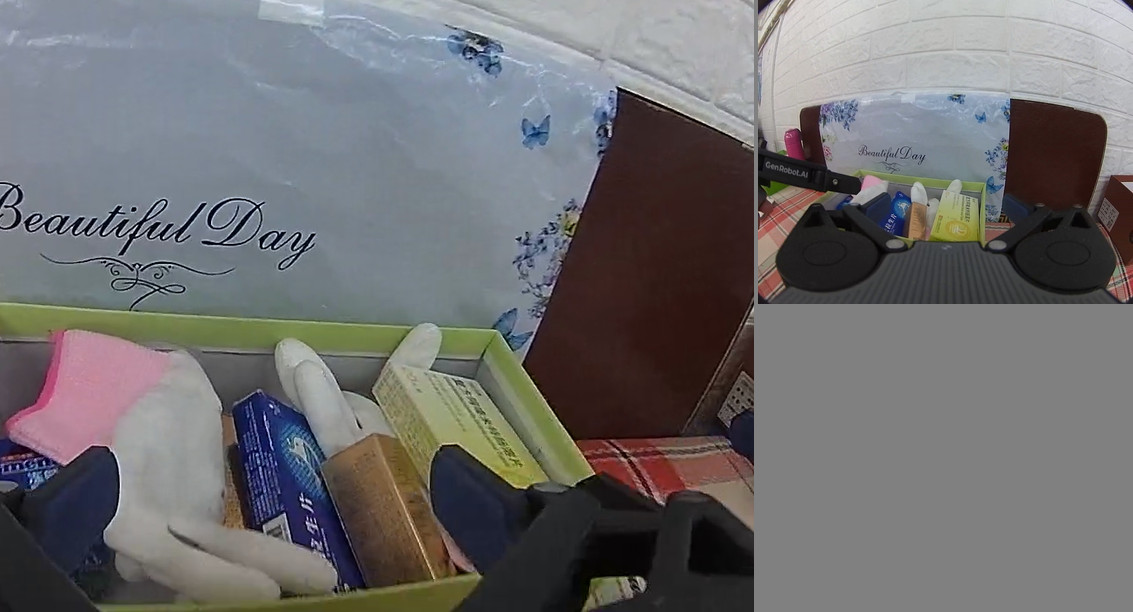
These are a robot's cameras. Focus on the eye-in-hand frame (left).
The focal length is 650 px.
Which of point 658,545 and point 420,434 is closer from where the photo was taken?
point 658,545

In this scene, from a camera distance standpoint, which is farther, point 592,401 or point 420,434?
point 592,401

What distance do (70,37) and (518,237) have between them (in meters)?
0.251

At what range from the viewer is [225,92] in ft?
0.883

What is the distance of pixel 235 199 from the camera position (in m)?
0.297

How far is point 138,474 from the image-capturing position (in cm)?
21.7

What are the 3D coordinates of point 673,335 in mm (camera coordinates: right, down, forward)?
(221, 22, 442)

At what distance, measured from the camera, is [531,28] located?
317 millimetres

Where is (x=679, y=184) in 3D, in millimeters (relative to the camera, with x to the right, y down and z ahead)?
(194, -75, 372)

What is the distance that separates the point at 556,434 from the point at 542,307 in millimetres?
100

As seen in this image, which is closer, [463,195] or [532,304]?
[463,195]

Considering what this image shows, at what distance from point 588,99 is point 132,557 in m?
0.306

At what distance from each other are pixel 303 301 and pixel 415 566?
0.153 meters

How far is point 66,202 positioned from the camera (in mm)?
272

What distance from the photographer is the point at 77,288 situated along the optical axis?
0.297m

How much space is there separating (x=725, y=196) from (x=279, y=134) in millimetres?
301

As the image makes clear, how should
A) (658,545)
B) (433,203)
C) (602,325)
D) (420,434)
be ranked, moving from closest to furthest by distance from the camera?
1. (658,545)
2. (420,434)
3. (433,203)
4. (602,325)

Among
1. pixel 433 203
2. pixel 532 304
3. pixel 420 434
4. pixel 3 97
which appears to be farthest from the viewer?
pixel 532 304

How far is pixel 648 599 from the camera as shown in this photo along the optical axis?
0.221 ft

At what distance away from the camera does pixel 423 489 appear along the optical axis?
27.3 cm

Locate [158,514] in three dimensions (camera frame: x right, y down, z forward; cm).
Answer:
(-7.4, 7.3, 20.7)

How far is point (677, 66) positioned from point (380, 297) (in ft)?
0.779

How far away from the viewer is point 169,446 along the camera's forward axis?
0.232 m
